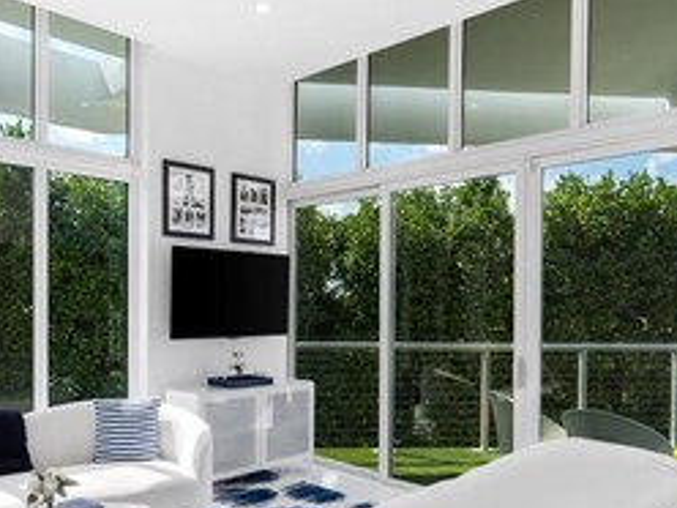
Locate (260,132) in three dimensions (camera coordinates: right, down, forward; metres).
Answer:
(-0.66, -0.94, 5.37)

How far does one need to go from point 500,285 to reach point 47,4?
318 cm

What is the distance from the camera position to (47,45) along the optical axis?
421 cm

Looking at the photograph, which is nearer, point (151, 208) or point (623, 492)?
point (623, 492)

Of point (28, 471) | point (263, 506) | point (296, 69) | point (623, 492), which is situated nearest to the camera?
point (623, 492)

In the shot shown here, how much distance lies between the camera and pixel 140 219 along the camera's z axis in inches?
180

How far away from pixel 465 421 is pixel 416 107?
2.18 metres

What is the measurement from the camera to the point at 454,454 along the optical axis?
448cm

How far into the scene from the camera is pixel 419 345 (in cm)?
466

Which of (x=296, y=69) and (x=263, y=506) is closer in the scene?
(x=263, y=506)

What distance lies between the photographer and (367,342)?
16.2 ft

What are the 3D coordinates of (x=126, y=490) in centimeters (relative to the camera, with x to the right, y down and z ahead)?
(-106, 118, 309)

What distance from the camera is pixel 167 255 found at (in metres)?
4.67

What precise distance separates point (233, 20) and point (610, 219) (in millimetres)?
2505

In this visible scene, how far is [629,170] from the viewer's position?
12.6 feet

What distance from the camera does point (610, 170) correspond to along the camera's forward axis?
3.91 metres

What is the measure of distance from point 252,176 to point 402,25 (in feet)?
5.40

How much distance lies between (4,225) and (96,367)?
111 centimetres

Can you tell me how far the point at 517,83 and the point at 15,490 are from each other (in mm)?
3636

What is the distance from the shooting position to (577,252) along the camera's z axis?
3997 mm

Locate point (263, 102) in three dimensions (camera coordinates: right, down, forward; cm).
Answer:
(-65, -118, 542)

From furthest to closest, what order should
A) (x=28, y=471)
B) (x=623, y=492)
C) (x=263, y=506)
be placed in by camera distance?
(x=263, y=506) > (x=28, y=471) > (x=623, y=492)
